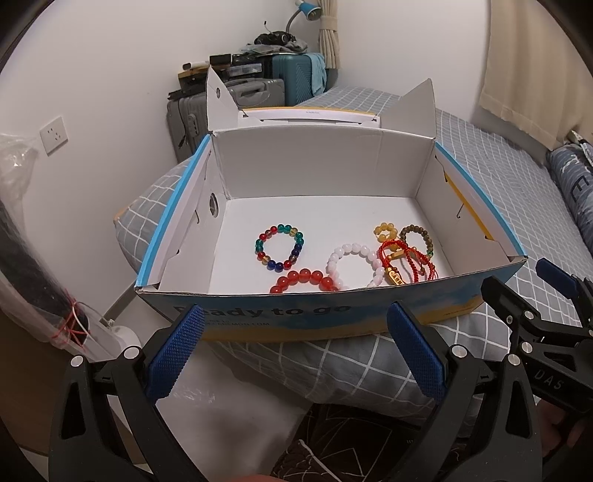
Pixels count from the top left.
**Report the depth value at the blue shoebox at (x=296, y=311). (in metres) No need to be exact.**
0.15 metres.

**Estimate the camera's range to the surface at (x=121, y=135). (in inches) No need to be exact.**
21 inches.

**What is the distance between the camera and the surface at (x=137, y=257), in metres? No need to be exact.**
0.32 metres.

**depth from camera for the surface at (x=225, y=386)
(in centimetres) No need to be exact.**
66 centimetres.

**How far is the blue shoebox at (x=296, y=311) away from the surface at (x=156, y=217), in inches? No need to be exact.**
12 inches.

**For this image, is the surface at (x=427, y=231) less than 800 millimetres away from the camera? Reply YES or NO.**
YES.

